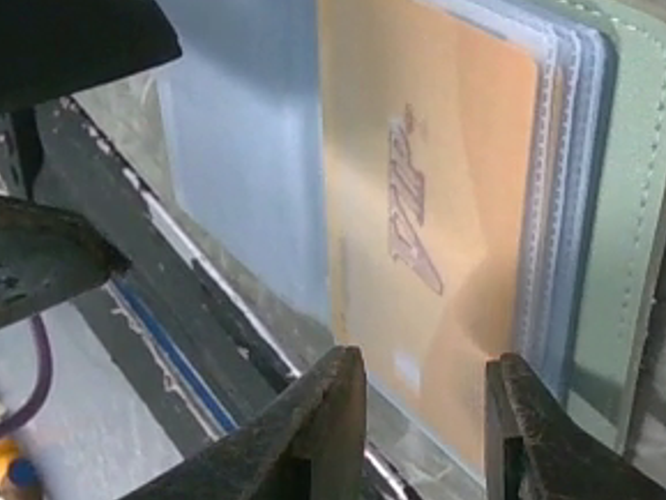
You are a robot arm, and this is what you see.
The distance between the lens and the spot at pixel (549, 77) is 4.7 inches.
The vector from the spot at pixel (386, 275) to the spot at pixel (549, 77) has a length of 2.5 inches.
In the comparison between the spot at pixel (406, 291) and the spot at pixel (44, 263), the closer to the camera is the spot at pixel (44, 263).
